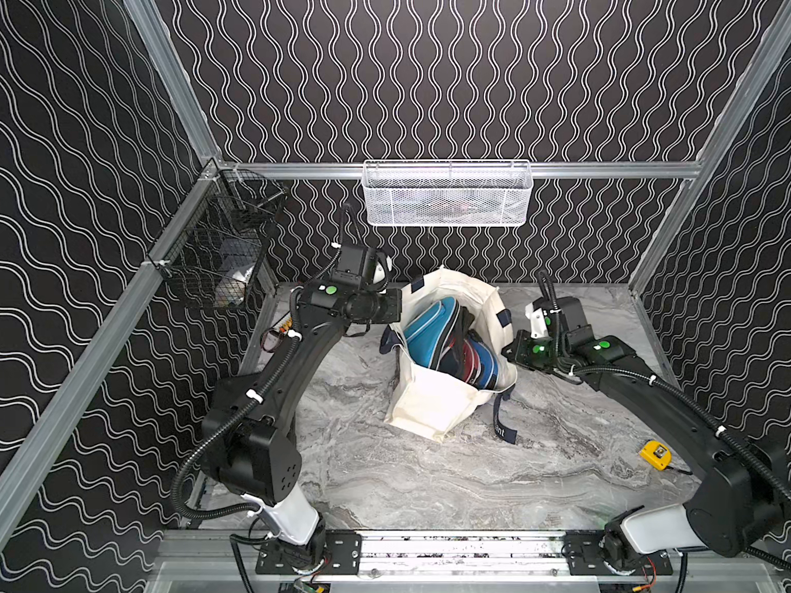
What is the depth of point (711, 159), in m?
0.913
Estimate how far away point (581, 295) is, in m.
1.203
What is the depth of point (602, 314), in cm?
116.1
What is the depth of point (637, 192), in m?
1.014
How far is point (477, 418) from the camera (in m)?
0.944
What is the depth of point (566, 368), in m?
0.612
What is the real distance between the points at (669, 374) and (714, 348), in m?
0.193
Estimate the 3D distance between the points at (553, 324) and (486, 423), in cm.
38.3
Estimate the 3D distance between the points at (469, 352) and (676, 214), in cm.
68.6
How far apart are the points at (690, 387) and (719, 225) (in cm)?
41.5
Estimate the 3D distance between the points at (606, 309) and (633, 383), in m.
0.705
